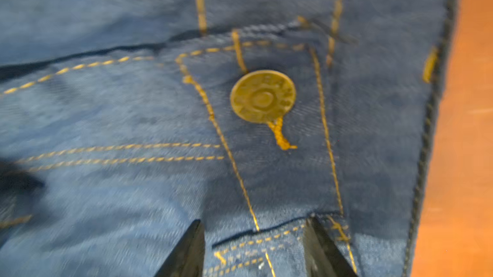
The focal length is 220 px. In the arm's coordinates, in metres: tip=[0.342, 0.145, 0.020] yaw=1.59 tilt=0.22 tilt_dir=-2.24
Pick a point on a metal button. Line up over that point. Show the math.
Metal button: at (263, 96)
Where the gripper would land: (256, 226)
Error right in the image ≈ 0.002 m
Error up in the image ≈ 0.057 m
Image right, in the arm's axes = (cos(yaw), sin(yaw)) = (cos(1.59), sin(1.59)) = (-0.019, 1.000)
Image up, in the arm's axes = (-sin(yaw), cos(yaw)) = (-1.000, -0.019)
Move = error right × image right + error up × image up = 0.002 × (-0.019, 1.000) + 0.057 × (-1.000, -0.019) = (-0.057, 0.001) m
New position = tip + move = (0.342, 0.145) + (-0.057, 0.001) = (0.285, 0.146) m
Length of the move = √((-0.057)² + 0.001²) = 0.057 m
Lined up already (within 0.02 m)? 0.057 ≥ 0.02, so no
